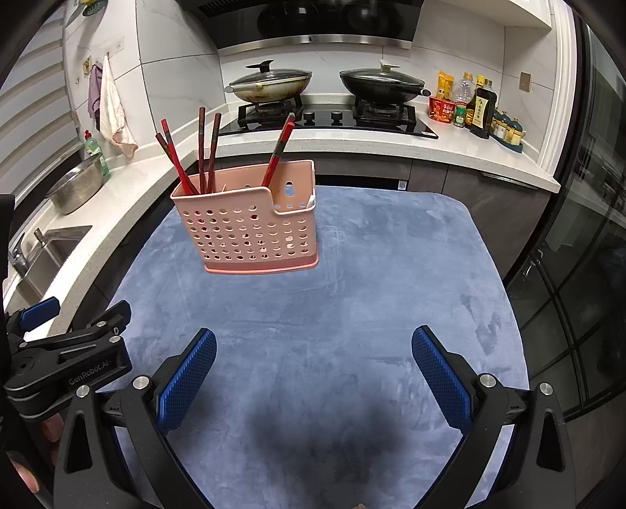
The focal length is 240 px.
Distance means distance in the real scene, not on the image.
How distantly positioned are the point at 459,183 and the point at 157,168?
946 mm

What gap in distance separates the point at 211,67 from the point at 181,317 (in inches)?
45.42

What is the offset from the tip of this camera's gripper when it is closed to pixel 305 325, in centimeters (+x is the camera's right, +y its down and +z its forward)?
(-1.3, 4.3, 17.7)

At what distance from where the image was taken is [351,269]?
365 mm

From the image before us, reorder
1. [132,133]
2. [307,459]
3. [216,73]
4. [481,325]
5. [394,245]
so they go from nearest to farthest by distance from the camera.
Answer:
[307,459]
[481,325]
[394,245]
[132,133]
[216,73]

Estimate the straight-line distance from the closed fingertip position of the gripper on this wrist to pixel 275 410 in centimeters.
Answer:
17.2

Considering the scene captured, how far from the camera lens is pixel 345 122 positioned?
2.334 feet

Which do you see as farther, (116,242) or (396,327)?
(116,242)

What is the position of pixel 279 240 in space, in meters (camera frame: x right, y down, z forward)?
(-0.047, -0.031, 0.324)

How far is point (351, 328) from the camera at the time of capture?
0.983ft

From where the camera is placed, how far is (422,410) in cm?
22.0

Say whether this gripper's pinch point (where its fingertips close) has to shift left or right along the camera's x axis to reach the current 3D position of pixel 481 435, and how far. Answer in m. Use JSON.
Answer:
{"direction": "right", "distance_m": 0.042}

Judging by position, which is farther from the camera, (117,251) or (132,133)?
(132,133)

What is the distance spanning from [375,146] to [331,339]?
1.787 ft

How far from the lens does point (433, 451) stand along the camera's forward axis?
0.602 ft

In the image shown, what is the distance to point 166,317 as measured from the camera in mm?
317

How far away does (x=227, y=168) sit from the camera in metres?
0.709

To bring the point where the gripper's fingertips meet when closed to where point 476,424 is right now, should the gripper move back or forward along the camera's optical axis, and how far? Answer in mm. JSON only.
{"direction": "back", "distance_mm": 86}

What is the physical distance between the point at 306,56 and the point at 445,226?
1.026m

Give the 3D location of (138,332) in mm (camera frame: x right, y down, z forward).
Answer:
(-278, 109, 297)

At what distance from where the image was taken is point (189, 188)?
0.991 ft

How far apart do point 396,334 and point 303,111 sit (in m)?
0.939

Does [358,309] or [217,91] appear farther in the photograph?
[217,91]

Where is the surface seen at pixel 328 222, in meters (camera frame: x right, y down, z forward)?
(0.025, -0.075, 0.441)

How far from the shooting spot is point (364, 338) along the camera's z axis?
28.9 cm

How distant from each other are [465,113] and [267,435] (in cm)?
125.4

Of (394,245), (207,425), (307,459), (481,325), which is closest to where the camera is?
(307,459)
